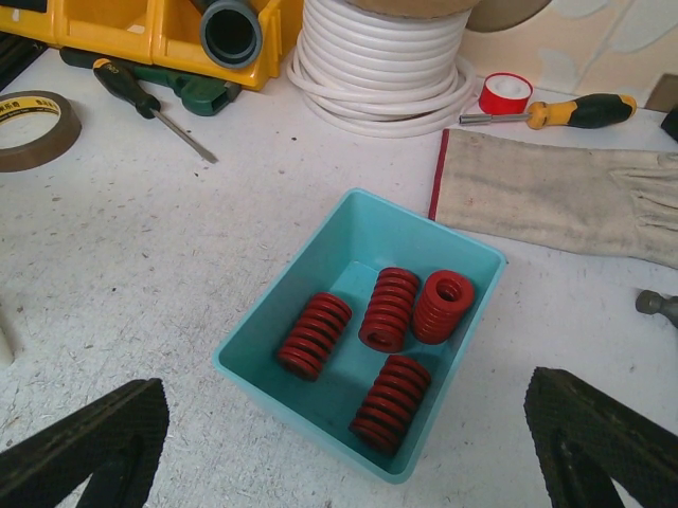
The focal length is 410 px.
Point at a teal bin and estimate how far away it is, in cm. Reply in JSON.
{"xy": [368, 235], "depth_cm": 29.6}
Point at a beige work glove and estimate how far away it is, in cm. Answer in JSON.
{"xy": [575, 200], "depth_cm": 33.9}
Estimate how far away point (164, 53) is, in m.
0.424
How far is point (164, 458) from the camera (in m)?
0.236
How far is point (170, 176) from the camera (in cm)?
37.2
